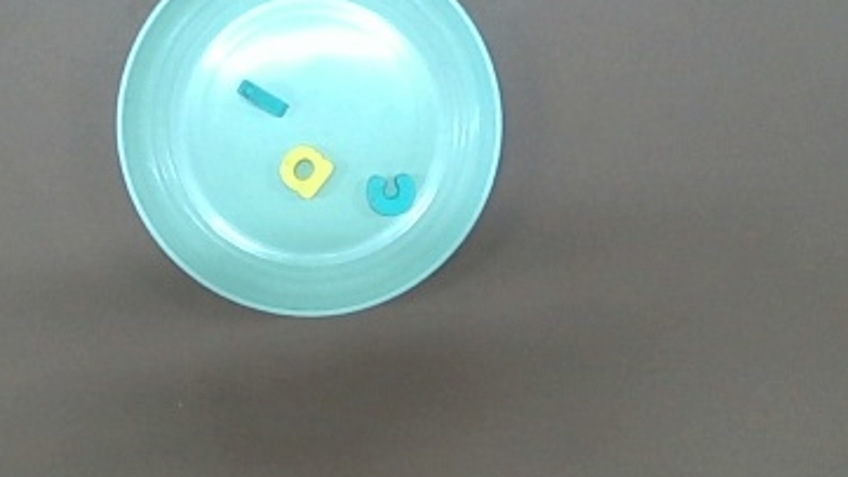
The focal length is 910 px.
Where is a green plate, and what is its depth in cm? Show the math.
Location: (311, 109)
Opposite edges: (140, 208), (480, 38)
Size in pixels = sqrt((480 - 140)^2 + (208 - 38)^2) = 380 px
Actual size: about 19.5 cm
Depth = focal length * actual size / size in pixels = 910 * 19.5 / 380 = 46.7 cm
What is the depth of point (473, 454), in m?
0.509
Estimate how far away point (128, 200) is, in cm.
49.7
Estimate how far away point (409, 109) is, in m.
0.485
